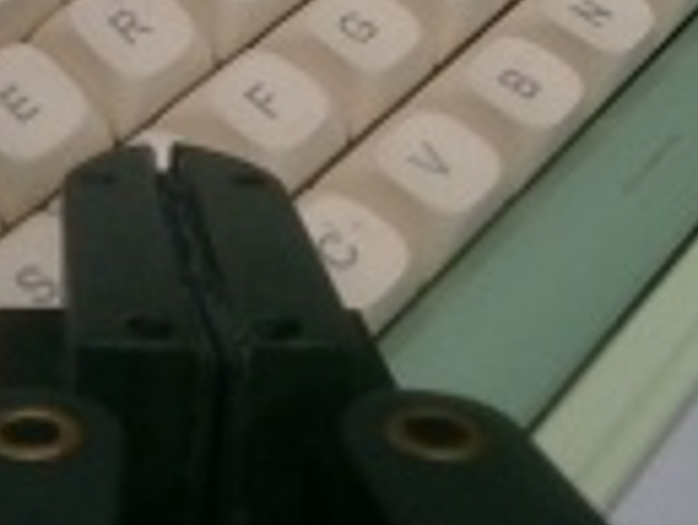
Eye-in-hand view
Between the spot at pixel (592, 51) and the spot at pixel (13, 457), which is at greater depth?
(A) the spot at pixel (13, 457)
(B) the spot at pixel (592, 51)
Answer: (B)
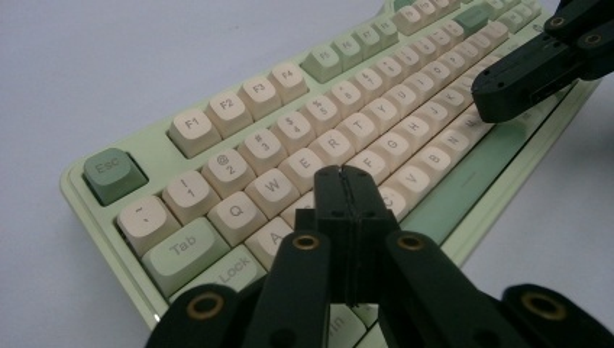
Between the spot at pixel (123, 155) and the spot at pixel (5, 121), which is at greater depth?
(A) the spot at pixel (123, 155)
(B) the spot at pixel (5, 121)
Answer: (B)
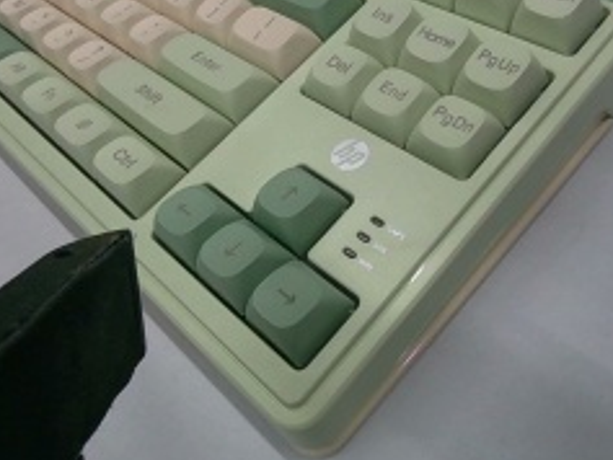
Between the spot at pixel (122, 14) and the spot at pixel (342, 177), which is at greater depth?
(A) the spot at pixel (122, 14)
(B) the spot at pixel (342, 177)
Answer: (A)
